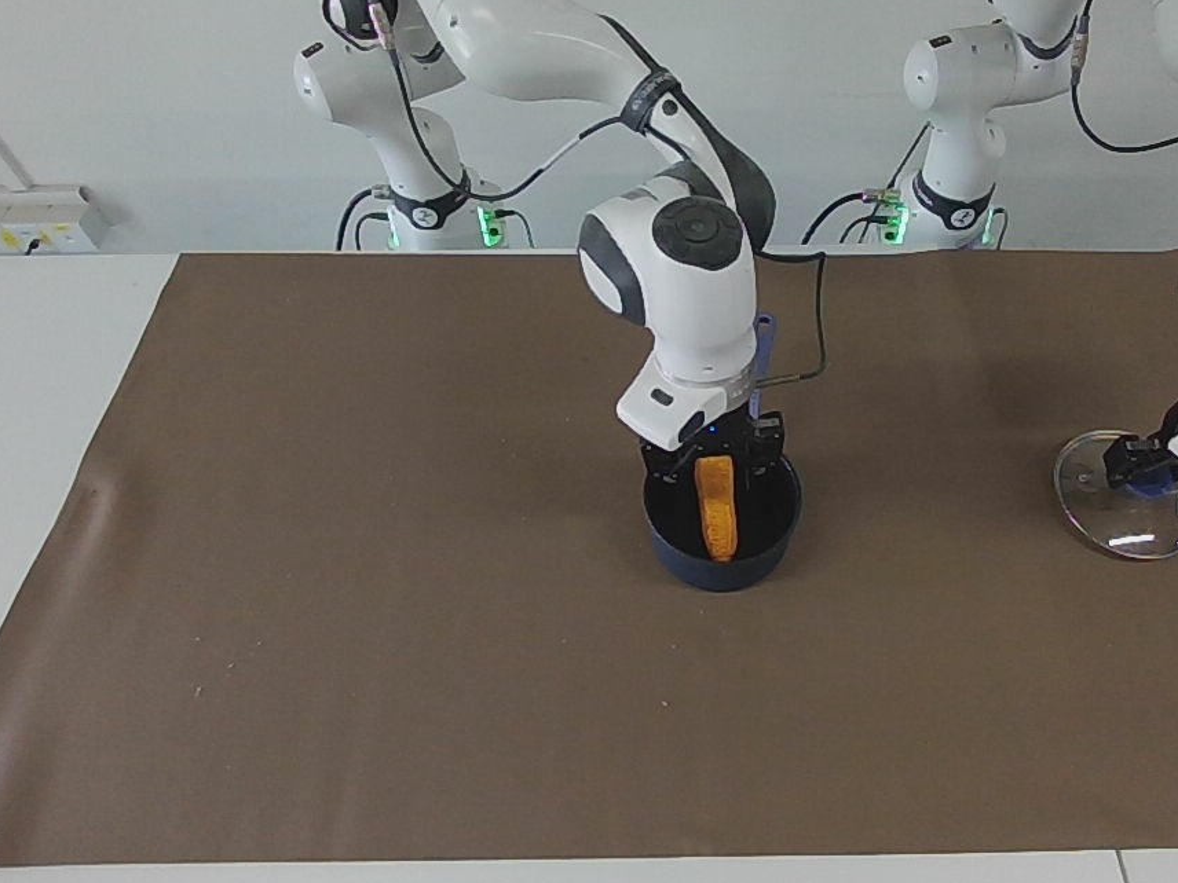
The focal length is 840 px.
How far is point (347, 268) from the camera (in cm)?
121.8
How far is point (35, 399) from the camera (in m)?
1.07
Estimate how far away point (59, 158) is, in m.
1.79
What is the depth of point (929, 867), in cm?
77.7
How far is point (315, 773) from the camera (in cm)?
81.4
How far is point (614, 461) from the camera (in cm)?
103.3
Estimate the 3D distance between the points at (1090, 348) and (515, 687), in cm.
85.7
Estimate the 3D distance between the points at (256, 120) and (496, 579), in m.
1.32
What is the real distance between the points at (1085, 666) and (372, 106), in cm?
108.6
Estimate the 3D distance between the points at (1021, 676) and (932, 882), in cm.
22.8
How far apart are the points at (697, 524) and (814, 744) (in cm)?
26.3
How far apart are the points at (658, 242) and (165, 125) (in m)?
1.62
